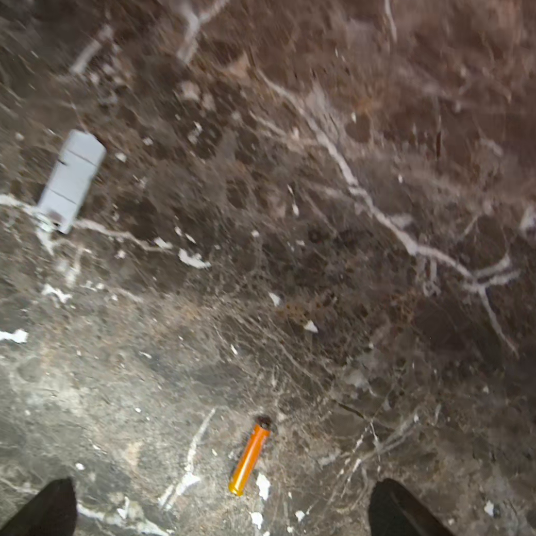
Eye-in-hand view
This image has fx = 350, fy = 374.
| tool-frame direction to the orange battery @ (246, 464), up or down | down |
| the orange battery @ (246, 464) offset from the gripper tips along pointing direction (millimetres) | 87 |
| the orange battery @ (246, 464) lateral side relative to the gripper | right |
